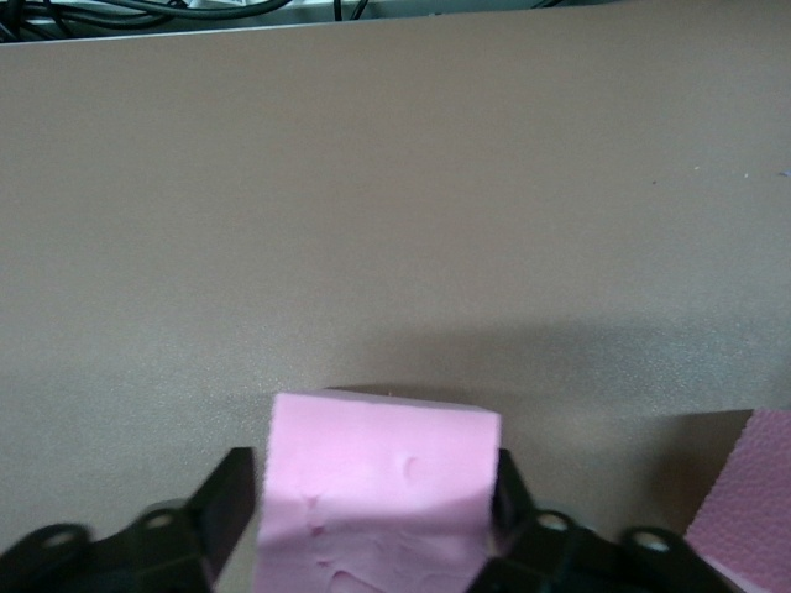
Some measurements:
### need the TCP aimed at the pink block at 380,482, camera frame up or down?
Up

